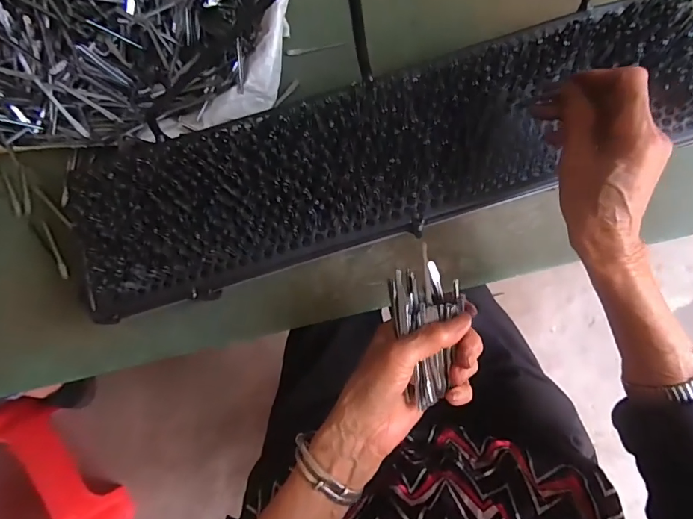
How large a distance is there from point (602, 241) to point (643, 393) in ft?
0.412

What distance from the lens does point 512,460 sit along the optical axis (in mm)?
380

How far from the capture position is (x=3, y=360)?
0.511 m

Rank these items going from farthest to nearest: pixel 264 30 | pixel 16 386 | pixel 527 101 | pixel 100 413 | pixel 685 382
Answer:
pixel 100 413 > pixel 16 386 > pixel 264 30 > pixel 527 101 > pixel 685 382

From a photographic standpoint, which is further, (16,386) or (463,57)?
(16,386)

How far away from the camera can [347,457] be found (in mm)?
326

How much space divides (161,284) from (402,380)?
0.772ft

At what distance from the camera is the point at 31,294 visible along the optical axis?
0.509m

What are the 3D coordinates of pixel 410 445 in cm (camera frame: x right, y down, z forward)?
(6.5, 18.2, 43.8)

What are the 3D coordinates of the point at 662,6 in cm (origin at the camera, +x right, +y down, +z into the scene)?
(28.6, -23.0, 35.0)

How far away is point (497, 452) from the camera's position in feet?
1.277

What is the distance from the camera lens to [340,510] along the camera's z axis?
0.333 m

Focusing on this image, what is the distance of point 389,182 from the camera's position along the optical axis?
0.366m

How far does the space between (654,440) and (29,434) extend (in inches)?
43.81

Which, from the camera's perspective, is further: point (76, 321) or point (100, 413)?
point (100, 413)

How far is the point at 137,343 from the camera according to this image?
47.6 cm

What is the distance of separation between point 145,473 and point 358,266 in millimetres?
877

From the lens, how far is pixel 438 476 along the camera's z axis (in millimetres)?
366

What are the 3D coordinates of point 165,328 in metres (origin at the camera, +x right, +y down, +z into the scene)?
(-0.187, 0.071, 0.480)

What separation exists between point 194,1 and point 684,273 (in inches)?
43.78

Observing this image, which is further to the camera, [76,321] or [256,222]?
[76,321]

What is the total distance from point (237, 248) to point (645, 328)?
33.1cm

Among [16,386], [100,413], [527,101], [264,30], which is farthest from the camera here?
[100,413]
